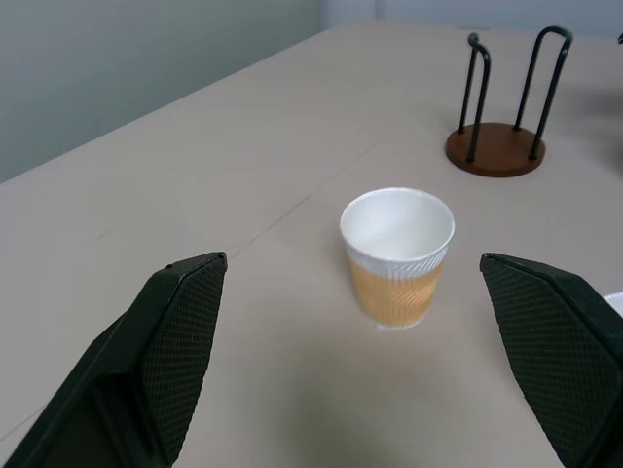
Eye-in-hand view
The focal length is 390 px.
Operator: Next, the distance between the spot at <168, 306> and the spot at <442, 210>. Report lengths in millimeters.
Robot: about 206 millimeters
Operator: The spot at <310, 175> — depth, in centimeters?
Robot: about 42.9 centimeters
